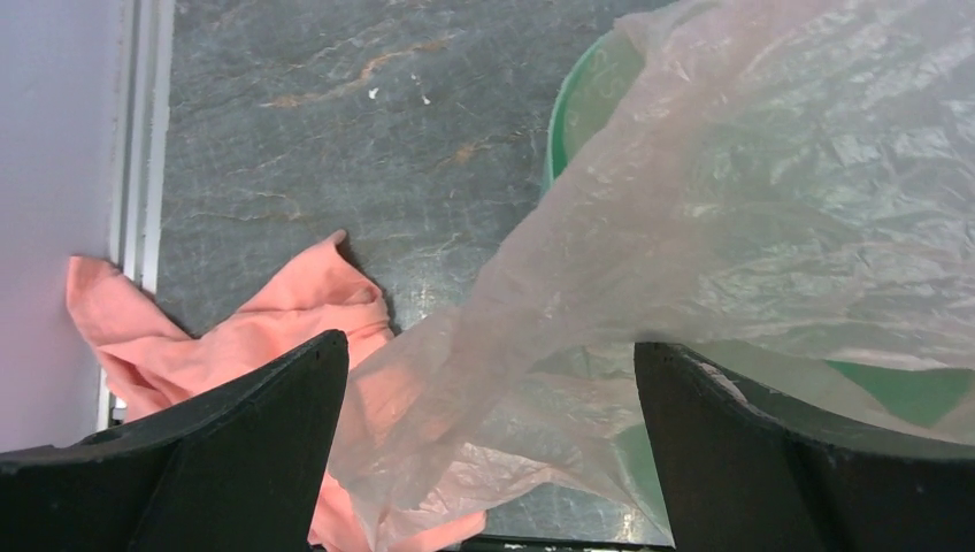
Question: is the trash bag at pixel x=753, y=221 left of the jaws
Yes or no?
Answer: no

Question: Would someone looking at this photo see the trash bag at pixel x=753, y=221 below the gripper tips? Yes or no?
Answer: no

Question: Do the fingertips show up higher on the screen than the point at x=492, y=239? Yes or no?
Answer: no

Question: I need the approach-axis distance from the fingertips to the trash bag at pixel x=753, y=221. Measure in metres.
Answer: 0.021m

